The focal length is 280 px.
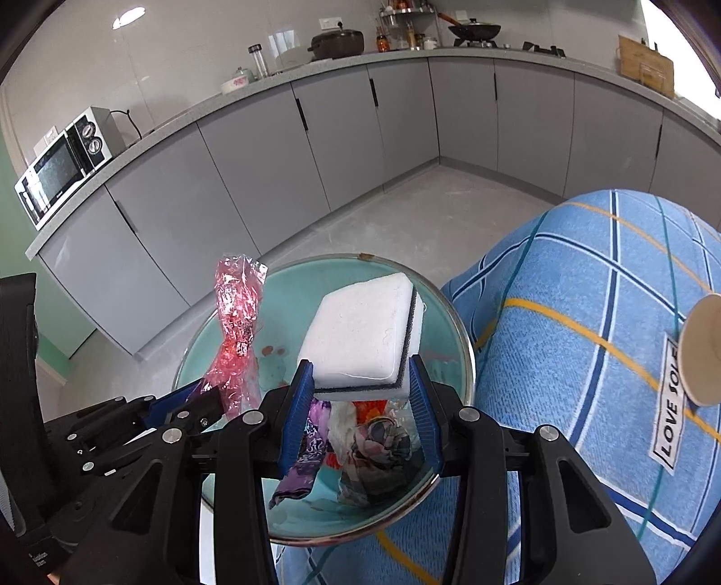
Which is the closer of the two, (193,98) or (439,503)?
(439,503)

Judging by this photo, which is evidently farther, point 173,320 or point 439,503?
point 173,320

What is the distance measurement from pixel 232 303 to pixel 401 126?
4.721 feet

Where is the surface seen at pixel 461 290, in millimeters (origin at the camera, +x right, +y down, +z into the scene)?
(119, -7, 303)

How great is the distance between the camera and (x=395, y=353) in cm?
11.3

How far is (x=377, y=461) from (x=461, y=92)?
5.284ft

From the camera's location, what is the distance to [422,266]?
1073 mm

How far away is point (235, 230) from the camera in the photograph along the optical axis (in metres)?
1.039

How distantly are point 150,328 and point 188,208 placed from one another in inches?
21.97

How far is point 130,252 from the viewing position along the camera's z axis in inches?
30.33

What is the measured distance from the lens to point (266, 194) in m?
1.039

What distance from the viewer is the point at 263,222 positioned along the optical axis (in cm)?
110.5

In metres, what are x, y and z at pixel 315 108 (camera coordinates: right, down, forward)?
(-0.173, -0.774, 0.948)

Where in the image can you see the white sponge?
[360,338]

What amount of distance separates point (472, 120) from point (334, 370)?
1.591 metres

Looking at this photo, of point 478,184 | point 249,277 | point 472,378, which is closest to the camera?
point 472,378

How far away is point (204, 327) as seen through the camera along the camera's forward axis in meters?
0.215

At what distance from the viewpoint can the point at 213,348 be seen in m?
0.222
